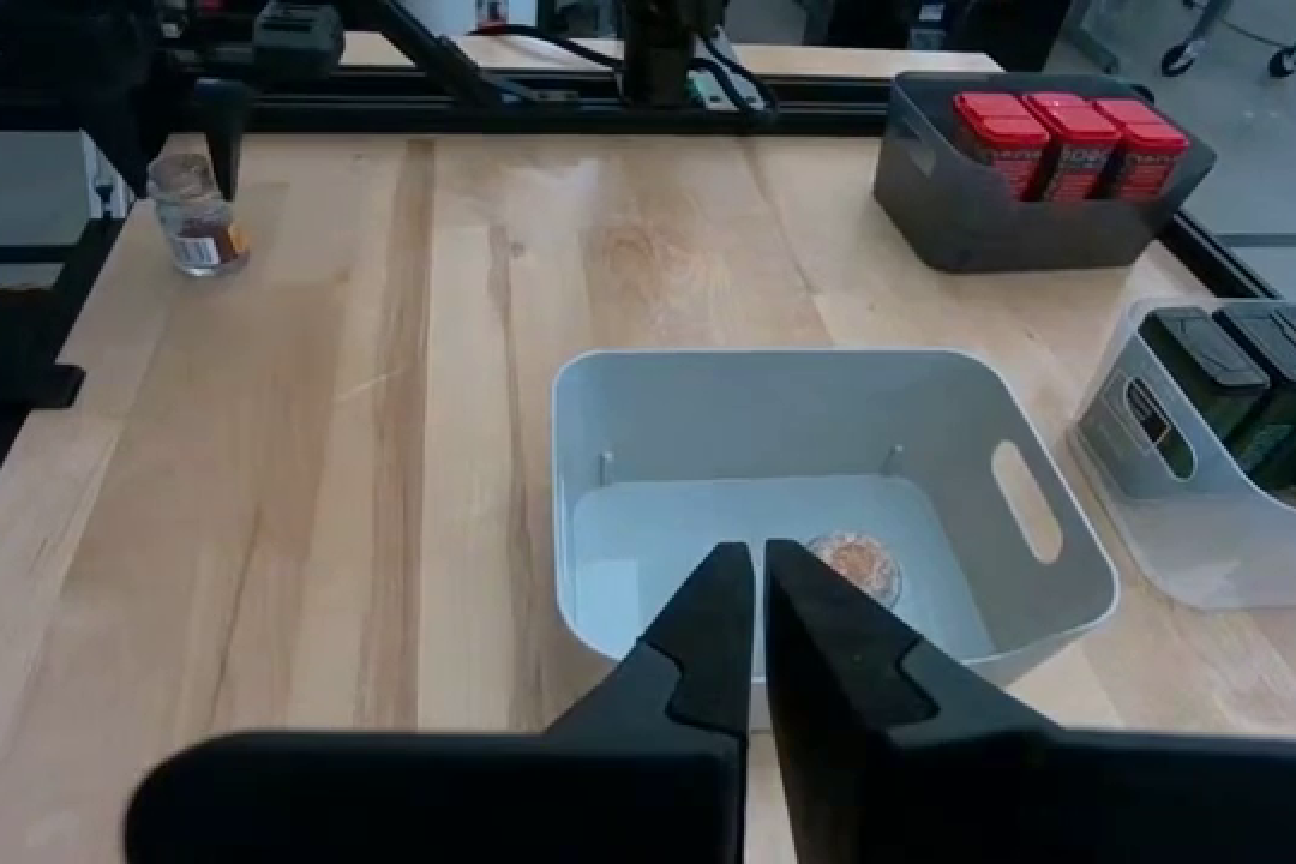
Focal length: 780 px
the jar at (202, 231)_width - 0.037 meters.
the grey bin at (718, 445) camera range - 0.373 meters.
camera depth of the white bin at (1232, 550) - 0.333 meters.
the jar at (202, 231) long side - 0.067 meters.
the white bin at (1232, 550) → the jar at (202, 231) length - 0.538 meters.
